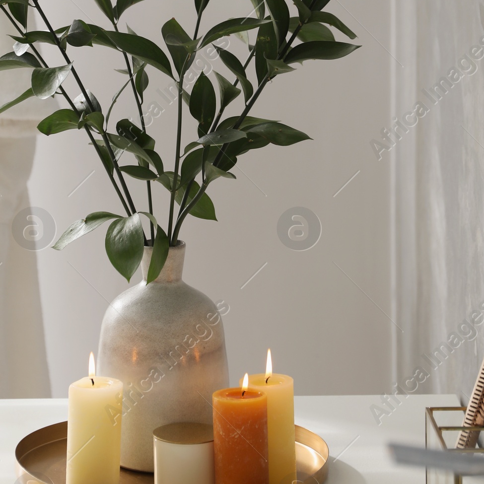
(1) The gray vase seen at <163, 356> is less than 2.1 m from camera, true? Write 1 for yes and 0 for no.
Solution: 1
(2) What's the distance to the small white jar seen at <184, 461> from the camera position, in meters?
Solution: 1.339
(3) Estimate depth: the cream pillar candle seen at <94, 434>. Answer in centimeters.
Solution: 134.9
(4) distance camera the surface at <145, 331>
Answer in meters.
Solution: 1.389
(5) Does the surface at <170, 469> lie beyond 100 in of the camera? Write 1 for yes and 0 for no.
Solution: 0
